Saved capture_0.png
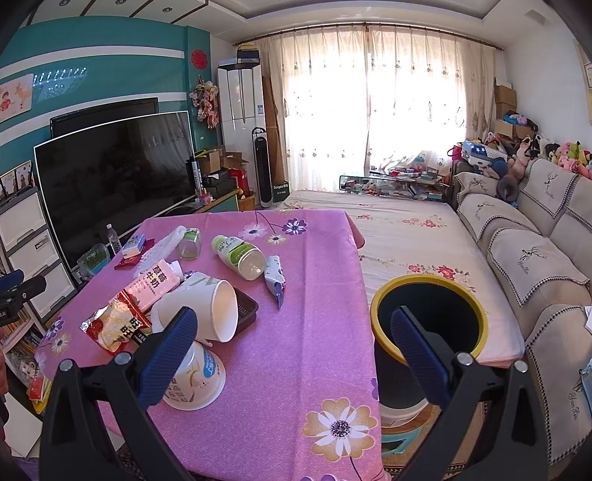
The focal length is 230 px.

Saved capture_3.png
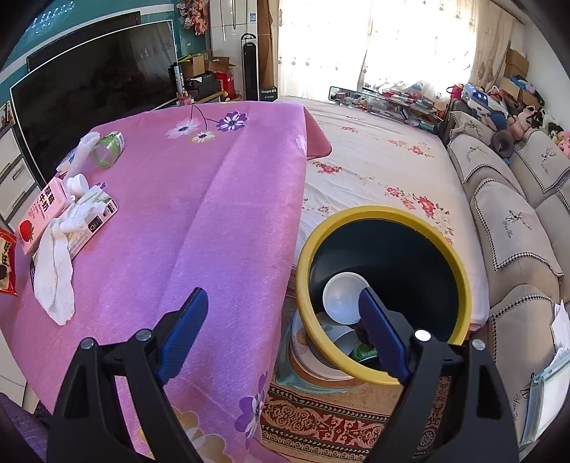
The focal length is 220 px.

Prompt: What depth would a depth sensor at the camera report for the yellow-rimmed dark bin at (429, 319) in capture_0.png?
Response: 44.3 cm

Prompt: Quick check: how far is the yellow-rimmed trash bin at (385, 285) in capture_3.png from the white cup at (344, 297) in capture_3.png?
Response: 7.8 cm

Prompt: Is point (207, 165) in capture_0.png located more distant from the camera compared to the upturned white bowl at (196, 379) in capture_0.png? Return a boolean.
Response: true

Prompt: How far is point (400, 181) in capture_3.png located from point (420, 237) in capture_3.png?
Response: 102.2 cm

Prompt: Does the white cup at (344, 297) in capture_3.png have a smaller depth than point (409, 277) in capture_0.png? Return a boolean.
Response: true

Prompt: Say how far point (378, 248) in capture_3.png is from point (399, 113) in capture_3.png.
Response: 220.5 cm

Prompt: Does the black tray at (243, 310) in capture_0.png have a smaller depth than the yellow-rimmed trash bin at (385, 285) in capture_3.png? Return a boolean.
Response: true

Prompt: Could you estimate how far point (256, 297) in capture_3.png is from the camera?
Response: 16.2 cm

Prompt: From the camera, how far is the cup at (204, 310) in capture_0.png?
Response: 22.4 cm

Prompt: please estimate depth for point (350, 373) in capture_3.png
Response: 16.0 cm

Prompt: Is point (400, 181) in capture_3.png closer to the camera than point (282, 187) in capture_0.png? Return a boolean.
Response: true

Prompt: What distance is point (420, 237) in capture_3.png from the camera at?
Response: 27.3 cm

